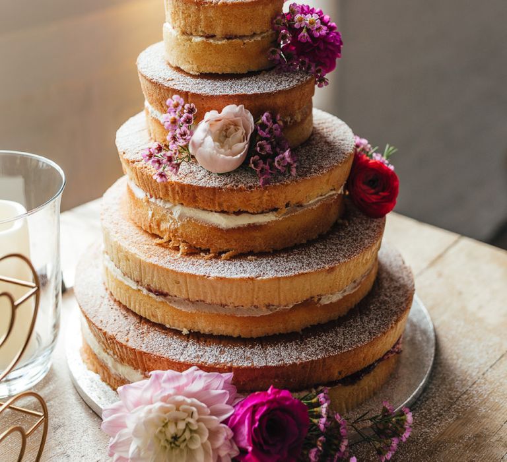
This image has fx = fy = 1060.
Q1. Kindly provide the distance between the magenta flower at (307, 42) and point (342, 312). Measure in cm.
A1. Just about 24 centimeters.

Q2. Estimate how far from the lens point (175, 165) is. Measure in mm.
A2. The camera is 872 millimeters from point (175, 165).

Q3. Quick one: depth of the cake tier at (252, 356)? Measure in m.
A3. Maybe 0.88 meters.

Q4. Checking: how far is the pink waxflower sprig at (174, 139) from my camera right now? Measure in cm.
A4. Maybe 87 centimeters.

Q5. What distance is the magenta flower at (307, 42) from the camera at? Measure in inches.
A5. It's about 36 inches away.

